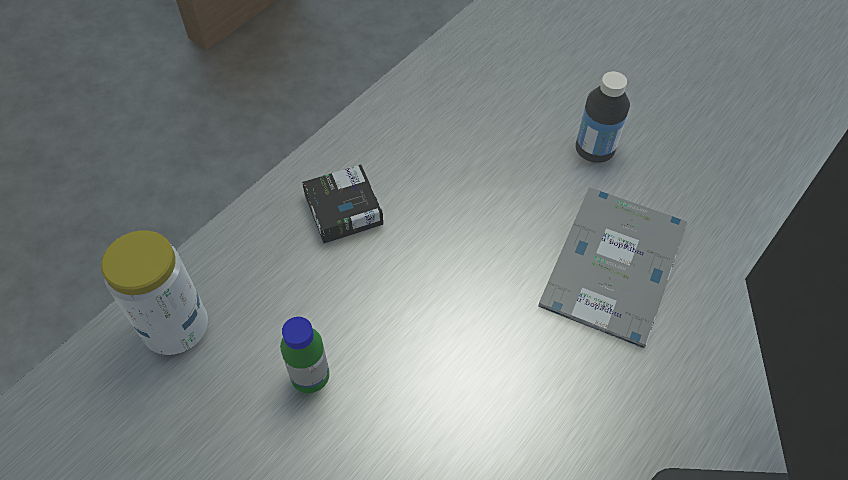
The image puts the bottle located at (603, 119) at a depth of ninety-five centimetres.
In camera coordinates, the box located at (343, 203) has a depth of ninety-four centimetres.
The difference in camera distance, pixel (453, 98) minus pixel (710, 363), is twenty-three centimetres.
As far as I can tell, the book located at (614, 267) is ninety-two centimetres from the camera.
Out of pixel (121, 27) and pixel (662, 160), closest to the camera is pixel (662, 160).
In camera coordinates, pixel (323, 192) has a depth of ninety-five centimetres.
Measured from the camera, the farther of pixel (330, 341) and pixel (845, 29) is pixel (845, 29).
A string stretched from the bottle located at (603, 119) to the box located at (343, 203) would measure thirty-four centimetres.
